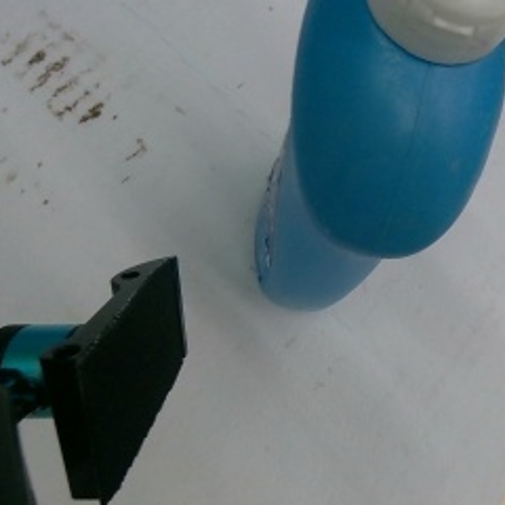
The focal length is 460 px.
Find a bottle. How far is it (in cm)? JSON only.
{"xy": [400, 70], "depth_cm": 9.3}
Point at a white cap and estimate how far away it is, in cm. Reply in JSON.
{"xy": [447, 30], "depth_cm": 8.3}
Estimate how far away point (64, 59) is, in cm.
26.0
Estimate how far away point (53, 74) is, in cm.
25.6
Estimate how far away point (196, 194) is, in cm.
25.5
